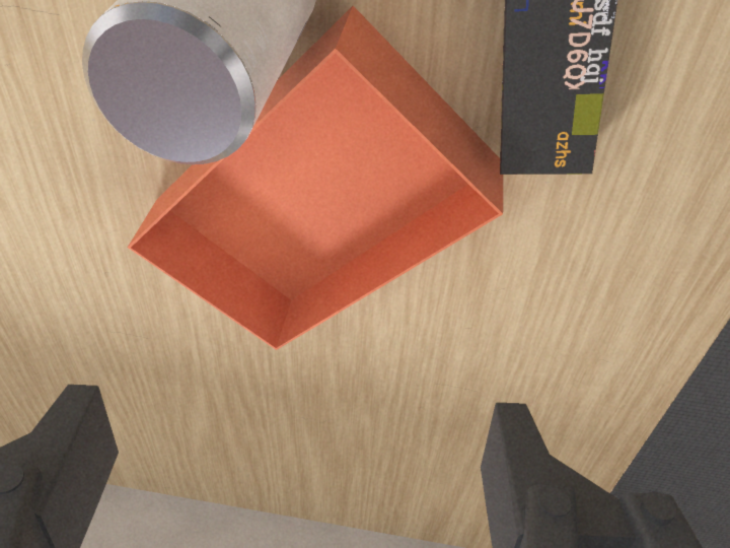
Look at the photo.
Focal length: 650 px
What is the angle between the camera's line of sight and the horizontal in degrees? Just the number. 45
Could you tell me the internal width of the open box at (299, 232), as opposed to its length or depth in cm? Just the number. 12.0
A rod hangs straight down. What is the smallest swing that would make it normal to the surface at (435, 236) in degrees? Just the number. 90
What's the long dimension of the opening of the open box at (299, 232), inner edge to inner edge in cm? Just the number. 19.4
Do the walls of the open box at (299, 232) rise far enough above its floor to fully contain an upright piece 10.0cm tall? No.
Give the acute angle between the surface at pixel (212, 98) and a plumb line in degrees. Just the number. 90
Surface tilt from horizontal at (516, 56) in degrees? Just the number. 0
